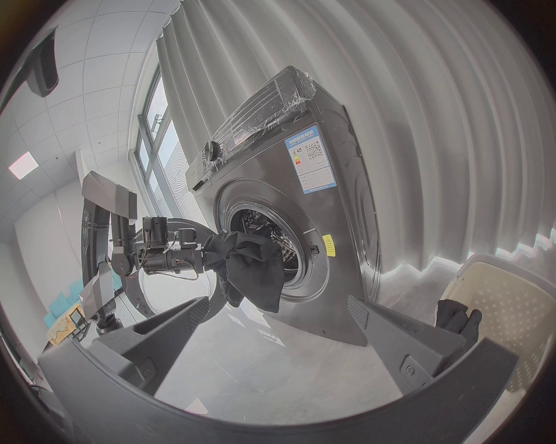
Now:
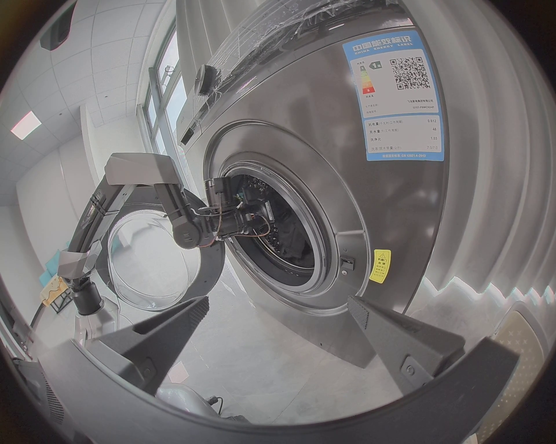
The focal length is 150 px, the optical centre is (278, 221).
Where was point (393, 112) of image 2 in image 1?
[309, 170]
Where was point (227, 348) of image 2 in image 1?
[245, 355]
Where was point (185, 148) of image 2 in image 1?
[196, 193]
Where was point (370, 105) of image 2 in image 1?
[300, 169]
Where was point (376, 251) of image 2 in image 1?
[323, 237]
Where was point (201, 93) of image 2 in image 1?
[211, 160]
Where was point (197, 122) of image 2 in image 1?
[208, 177]
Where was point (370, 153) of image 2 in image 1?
[304, 190]
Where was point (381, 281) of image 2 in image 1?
[334, 254]
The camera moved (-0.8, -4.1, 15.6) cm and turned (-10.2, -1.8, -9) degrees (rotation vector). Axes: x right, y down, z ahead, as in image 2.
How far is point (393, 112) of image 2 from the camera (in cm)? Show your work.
Match in image 1: (309, 170)
Lens distortion: too large to triangulate
Depth ≈ 8.2 cm
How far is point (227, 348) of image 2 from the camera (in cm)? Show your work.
Match in image 1: (245, 355)
Lens distortion: too large to triangulate
Depth ≈ 49.1 cm
